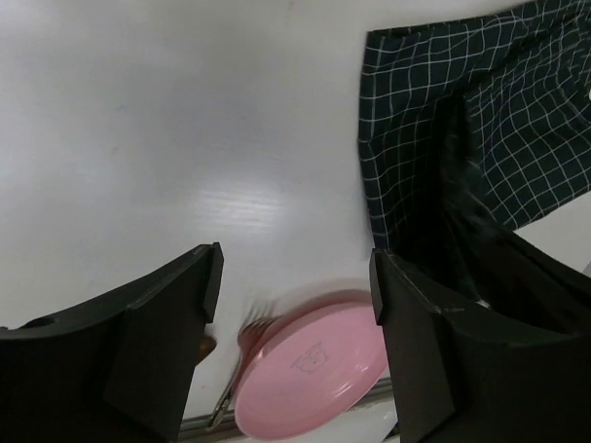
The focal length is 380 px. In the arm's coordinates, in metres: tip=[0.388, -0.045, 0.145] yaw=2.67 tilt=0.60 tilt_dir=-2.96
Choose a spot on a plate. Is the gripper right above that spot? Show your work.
Plate: pixel (313, 369)
Where the gripper would land: (204, 149)
Error right in the picture: about 0.091 m
Error up in the picture: about -0.286 m
Picture right, in the arm's axes = (cos(yaw), sin(yaw)) = (cos(2.67), sin(2.67)) = (-0.891, 0.454)
Picture up, in the arm's axes = (-sin(yaw), cos(yaw)) = (-0.454, -0.891)
Move = error right * picture right + error up * picture up = 0.091 * (-0.891, 0.454) + (-0.286) * (-0.454, -0.891) = (0.049, 0.296) m
New position = tip + move = (0.388, -0.045) + (0.049, 0.296) = (0.437, 0.251) m
Length of the move = sqrt(0.049^2 + 0.296^2) = 0.300 m
Lined up (within 0.02 m)? 0.300 >= 0.02, so no
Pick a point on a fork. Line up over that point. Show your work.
Fork: pixel (257, 320)
Where the gripper would land: (204, 149)
Error right in the picture: about 0.028 m
Error up in the picture: about -0.176 m
Picture right, in the arm's axes = (cos(yaw), sin(yaw)) = (cos(2.67), sin(2.67)) = (-0.891, 0.454)
Picture up, in the arm's axes = (-sin(yaw), cos(yaw)) = (-0.454, -0.891)
Move = error right * picture right + error up * picture up = 0.028 * (-0.891, 0.454) + (-0.176) * (-0.454, -0.891) = (0.055, 0.170) m
New position = tip + move = (0.388, -0.045) + (0.055, 0.170) = (0.443, 0.125) m
Length of the move = sqrt(0.055^2 + 0.170^2) = 0.179 m
Lined up to begin with (within 0.02 m)? 0.179 >= 0.02, so no
